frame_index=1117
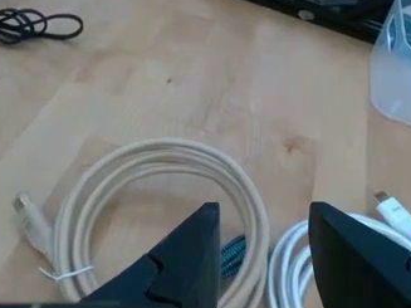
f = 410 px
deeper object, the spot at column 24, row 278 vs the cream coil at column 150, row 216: The cream coil at column 150, row 216
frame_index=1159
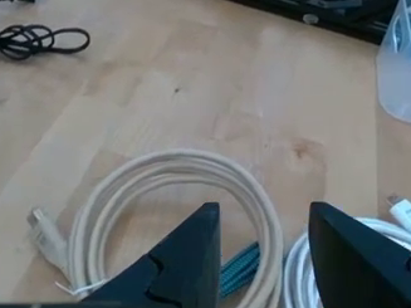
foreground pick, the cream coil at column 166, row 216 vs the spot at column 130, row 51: The cream coil at column 166, row 216
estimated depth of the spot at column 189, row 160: 27.7 cm
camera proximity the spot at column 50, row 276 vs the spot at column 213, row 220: The spot at column 213, row 220
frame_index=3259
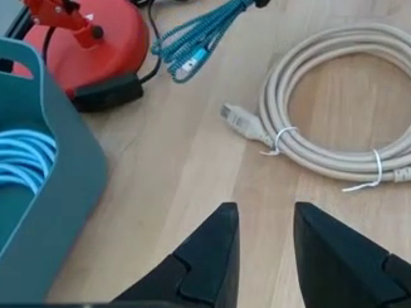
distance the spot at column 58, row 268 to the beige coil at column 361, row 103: 27.0 cm
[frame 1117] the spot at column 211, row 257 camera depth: 8.2 cm
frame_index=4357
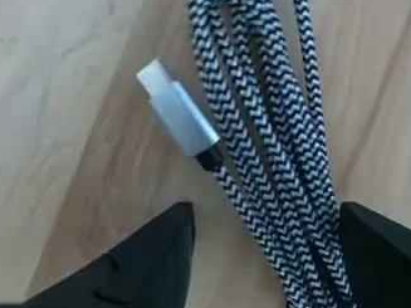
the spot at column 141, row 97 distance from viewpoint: 9.5 cm
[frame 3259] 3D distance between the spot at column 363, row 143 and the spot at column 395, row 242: 7.7 cm
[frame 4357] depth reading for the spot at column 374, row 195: 10.8 cm
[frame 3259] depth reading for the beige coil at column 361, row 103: 31.7 cm
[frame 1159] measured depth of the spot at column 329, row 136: 38.2 cm
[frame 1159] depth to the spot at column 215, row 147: 35.3 cm
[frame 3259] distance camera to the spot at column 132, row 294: 6.2 cm
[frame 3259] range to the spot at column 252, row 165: 32.2 cm
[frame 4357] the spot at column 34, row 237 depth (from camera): 9.7 cm
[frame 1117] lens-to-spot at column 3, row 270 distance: 25.6 cm
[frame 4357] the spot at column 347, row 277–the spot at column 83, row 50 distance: 8.4 cm
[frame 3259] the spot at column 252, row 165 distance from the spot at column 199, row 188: 4.6 cm
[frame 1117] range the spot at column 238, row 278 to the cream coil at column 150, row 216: 8.3 cm
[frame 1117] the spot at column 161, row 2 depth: 47.1 cm
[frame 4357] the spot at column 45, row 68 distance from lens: 9.1 cm
